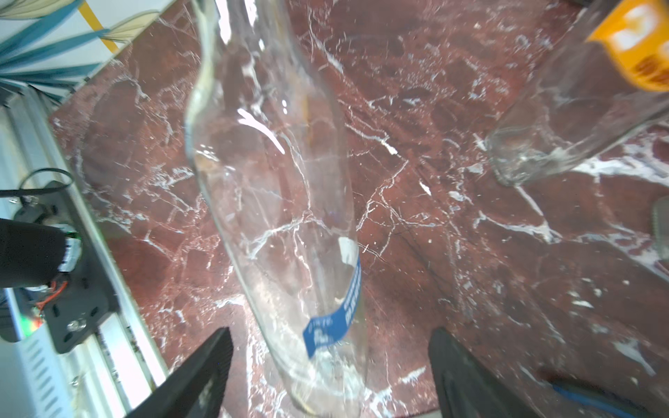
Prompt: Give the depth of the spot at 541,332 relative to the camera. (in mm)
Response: Approx. 184 millimeters

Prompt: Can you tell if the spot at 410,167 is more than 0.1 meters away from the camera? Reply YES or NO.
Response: YES

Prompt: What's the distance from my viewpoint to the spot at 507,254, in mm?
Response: Approx. 202 millimeters

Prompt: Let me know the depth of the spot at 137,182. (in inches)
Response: Approx. 11.7 inches

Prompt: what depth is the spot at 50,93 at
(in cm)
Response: Approx. 41.1 centimeters

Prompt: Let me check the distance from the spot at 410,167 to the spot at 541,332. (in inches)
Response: Approx. 6.4 inches

